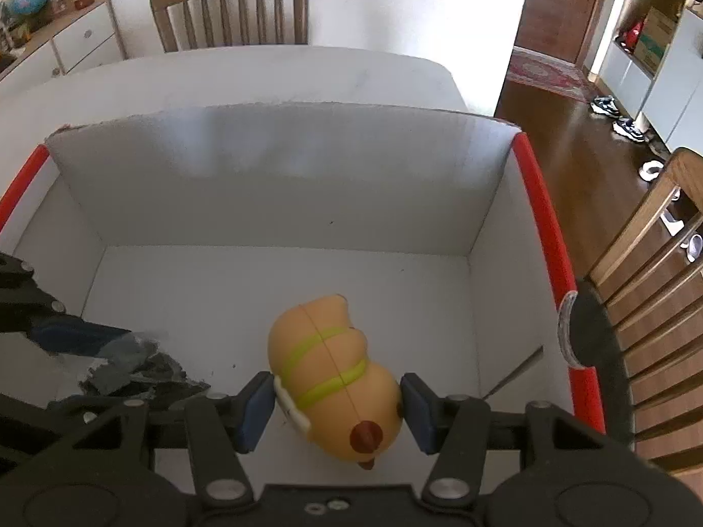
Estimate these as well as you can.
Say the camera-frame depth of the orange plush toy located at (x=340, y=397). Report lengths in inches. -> About 5.0 inches.
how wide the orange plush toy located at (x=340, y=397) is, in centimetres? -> It's about 3.8 centimetres across.
